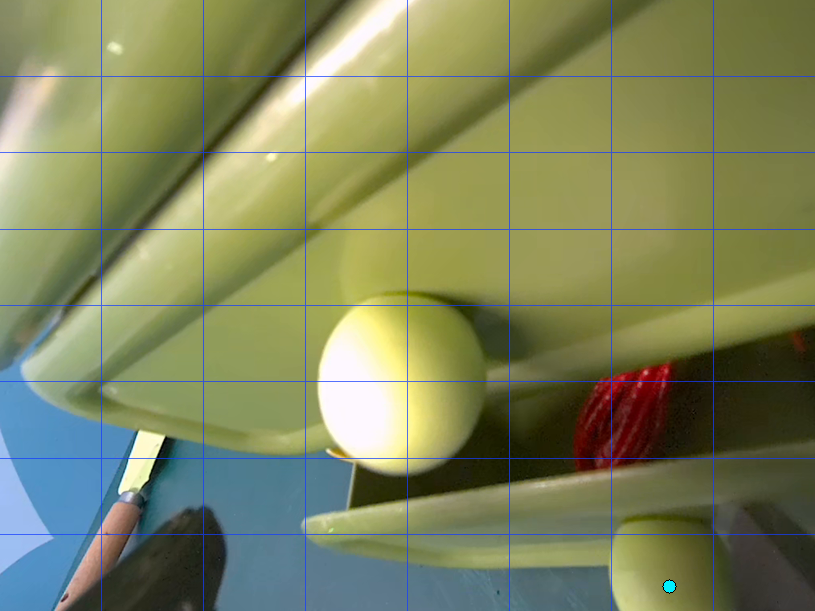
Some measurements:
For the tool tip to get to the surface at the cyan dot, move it 38 mm to the right, 8 mm down and 0 mm back.
